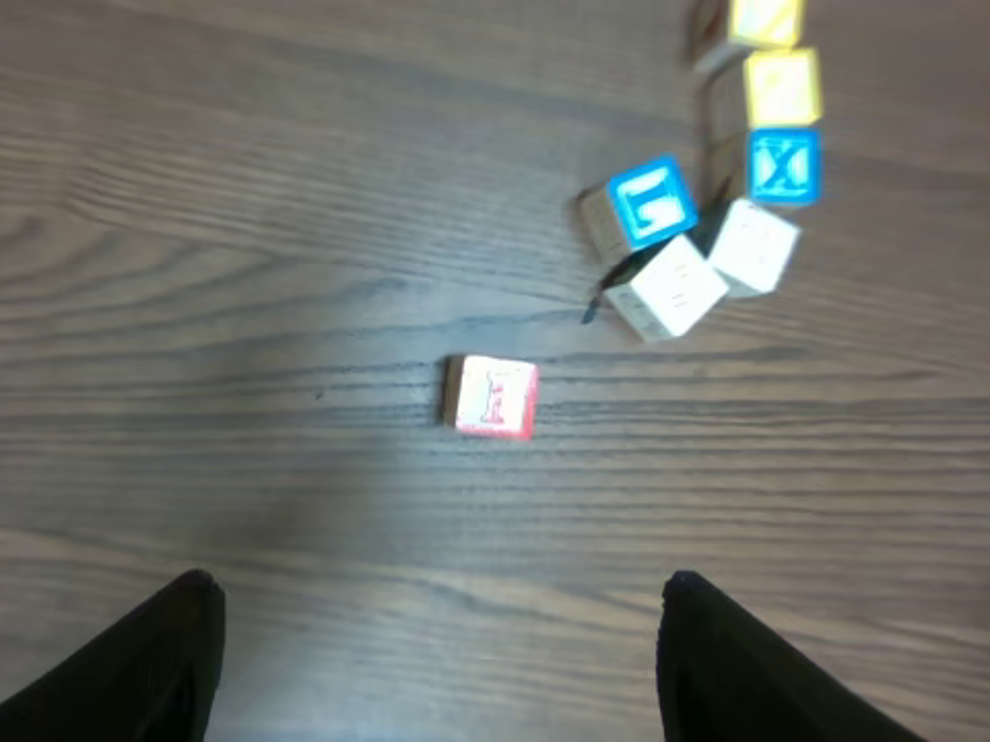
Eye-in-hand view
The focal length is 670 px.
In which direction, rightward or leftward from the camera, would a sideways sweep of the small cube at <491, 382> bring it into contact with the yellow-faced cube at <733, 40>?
rightward
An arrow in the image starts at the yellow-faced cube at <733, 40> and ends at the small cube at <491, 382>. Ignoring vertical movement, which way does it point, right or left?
left
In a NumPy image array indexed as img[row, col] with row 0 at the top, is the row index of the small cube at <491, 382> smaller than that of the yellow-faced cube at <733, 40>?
no
